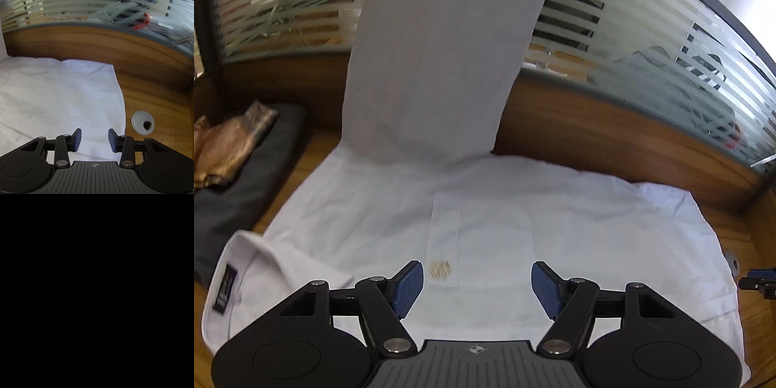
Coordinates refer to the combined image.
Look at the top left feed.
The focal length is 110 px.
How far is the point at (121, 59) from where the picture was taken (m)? About 0.286 m from the camera.
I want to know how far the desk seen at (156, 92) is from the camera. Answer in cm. Maybe 25.9 cm.
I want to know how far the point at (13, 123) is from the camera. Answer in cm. Its depth is about 19.1 cm.
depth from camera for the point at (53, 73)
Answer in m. It's 0.271 m away.
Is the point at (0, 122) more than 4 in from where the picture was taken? yes
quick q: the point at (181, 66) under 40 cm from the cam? yes
